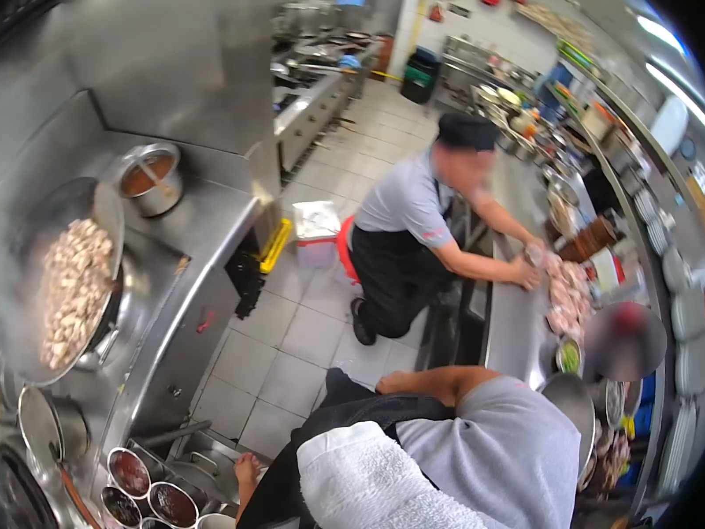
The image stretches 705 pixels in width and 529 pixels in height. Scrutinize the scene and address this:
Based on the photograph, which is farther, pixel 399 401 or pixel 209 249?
pixel 209 249

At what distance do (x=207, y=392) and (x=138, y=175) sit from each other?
1.235 meters

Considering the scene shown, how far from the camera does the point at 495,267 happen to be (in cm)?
84.7

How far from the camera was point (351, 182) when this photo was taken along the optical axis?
218.8 centimetres

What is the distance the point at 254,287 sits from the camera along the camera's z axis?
4.891ft

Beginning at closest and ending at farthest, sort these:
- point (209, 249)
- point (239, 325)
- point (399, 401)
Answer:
point (399, 401)
point (209, 249)
point (239, 325)

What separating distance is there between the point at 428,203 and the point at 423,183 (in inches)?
2.64

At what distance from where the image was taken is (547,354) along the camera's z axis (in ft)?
2.552

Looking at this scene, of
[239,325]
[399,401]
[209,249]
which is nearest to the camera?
[399,401]

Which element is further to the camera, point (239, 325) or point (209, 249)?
point (239, 325)

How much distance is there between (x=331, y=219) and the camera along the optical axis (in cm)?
151.1

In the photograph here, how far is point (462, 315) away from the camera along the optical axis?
3.776 feet

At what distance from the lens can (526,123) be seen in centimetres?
144.7

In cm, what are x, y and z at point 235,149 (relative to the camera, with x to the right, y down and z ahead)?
(-41.0, -41.6, 84.3)

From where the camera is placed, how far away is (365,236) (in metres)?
1.145

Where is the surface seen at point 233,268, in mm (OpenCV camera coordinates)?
(-656, 22, 1406)

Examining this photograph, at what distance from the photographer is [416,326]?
1625 mm

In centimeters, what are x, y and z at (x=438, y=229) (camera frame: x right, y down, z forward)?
(27.0, -10.8, 82.1)

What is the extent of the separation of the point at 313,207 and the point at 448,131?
0.934 meters

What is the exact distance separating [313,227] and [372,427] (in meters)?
1.301

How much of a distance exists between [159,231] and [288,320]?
3.045 ft

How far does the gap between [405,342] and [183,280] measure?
131.2cm

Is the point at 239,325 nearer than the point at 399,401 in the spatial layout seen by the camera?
No
